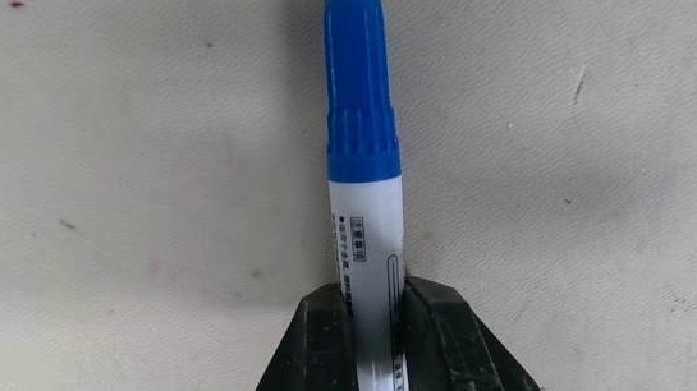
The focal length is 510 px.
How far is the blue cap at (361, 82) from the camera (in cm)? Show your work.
Physical size ≈ 1.0 cm
Endpoints: (327, 83), (387, 82)
Size in pixels = √((387 − 327)² + (83 − 82)²) = 60 px
Depth = focal length × physical size / size in pixels = 510 × 1.0 / 60 = 8.5 cm
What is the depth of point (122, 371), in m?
0.12
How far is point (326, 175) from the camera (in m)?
0.10
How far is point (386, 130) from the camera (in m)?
0.08
